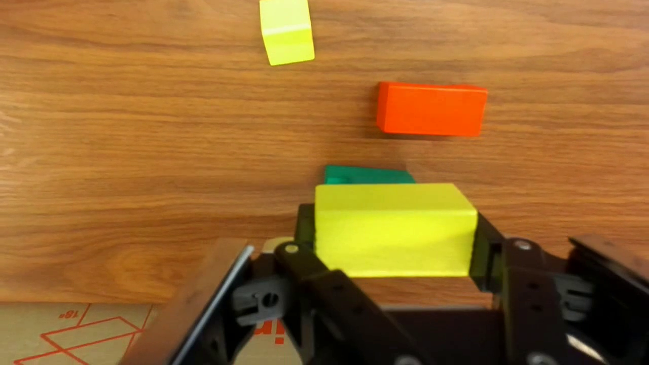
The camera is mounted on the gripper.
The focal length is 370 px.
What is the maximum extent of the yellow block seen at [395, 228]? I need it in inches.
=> Maybe 2.4 inches.
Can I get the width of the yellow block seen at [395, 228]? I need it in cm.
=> That'd be about 3.8 centimeters.
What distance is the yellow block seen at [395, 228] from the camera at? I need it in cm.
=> 14.2 centimeters, roughly.
